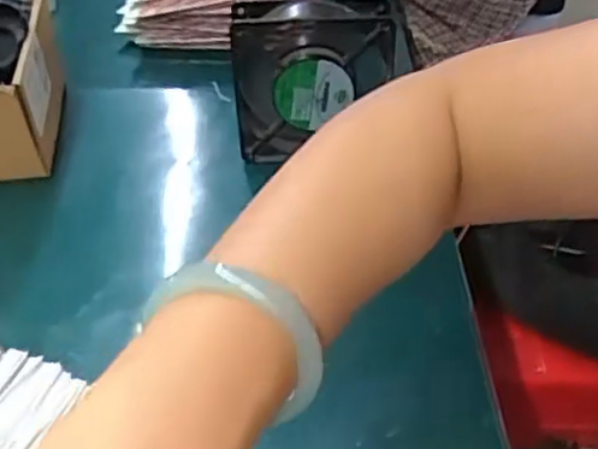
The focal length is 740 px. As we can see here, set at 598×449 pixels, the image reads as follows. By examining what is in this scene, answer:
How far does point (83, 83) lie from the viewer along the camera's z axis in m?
0.688

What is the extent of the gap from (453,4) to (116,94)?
568 millimetres

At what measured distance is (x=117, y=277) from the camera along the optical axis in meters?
0.495

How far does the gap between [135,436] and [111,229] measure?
13.58 inches

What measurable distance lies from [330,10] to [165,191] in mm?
187

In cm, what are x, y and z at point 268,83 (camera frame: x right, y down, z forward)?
(-2.2, -10.2, 55.5)

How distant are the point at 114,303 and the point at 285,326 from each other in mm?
254

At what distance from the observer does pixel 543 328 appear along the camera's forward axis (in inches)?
29.31

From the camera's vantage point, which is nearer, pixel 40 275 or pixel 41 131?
pixel 40 275

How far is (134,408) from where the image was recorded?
0.225m

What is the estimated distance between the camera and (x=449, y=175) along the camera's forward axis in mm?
317

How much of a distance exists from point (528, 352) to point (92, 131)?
46.6cm

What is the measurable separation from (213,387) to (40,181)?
1.319 feet

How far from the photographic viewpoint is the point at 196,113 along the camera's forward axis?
2.140 ft

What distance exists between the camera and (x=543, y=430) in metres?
0.745

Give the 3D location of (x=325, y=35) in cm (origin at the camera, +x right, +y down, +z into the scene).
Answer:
(2.0, -13.4, 54.1)

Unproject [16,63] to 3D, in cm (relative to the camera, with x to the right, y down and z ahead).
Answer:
(-21.6, -12.2, 58.2)

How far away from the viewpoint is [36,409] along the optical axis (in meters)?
0.399

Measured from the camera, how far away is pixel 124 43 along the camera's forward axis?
756mm
